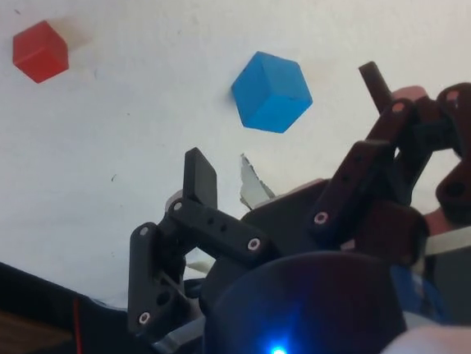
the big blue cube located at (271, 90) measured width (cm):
7.8
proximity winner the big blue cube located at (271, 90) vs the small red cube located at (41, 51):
small red cube
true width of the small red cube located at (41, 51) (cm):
4.4
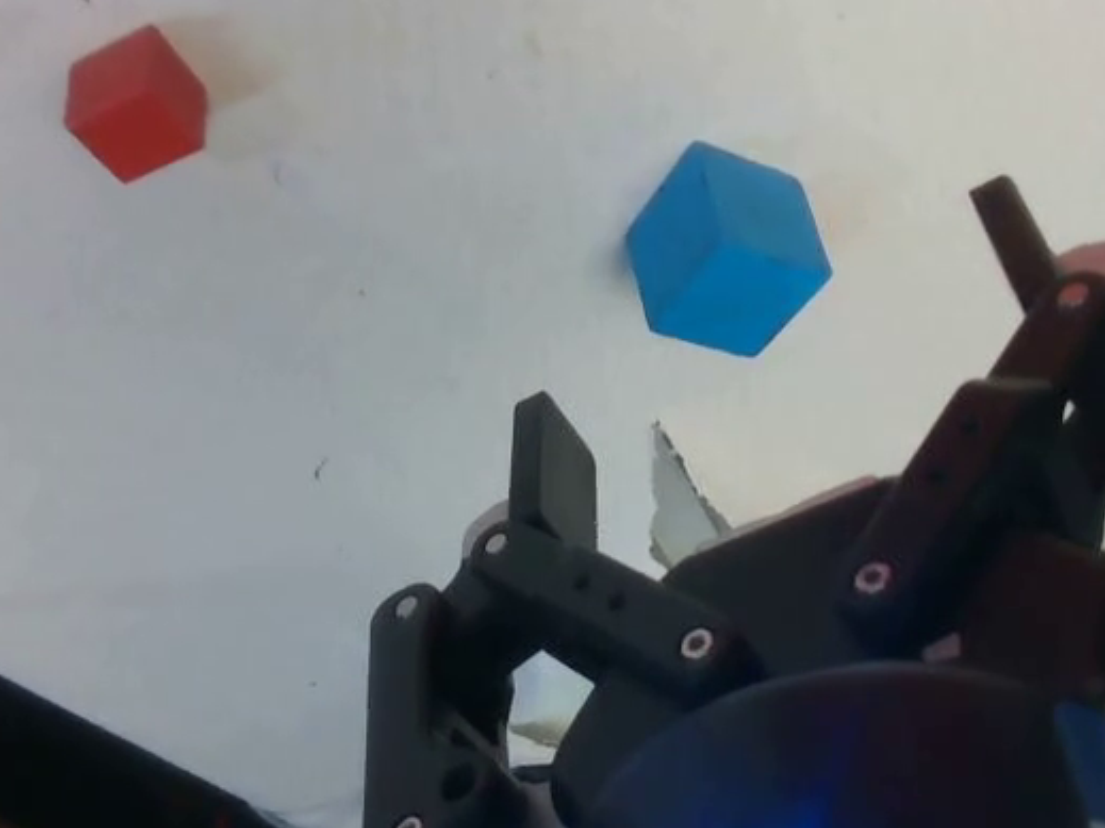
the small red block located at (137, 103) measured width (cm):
4.3
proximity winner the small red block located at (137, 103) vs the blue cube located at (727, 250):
small red block
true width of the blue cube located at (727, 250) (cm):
6.8
